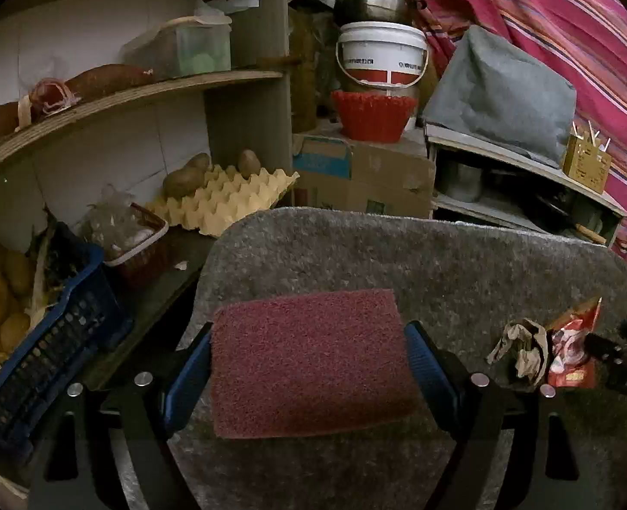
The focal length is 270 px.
Who is nearer to the camera, the point at (286, 307) or the point at (429, 444)?

the point at (286, 307)

Please determine how far apart the point at (286, 307) and the point at (382, 393) are. No need to be exact.

approximately 2 in

Compute the depth of the point at (98, 165) in camera coordinates. No need to be exact.

approximately 15 in

does the camera sit more than 6 in from the point at (382, 393)

no

Tell me the distance between the point at (360, 110) and the point at (360, 43). No need to be exact.

approximately 12 in

Estimate, in the real 3D scene, the distance from the point at (429, 444) to the point at (377, 168). No need to be exact.

approximately 22 in

Estimate the camera's range to the point at (360, 43). No need to be exact.

approximately 25 in

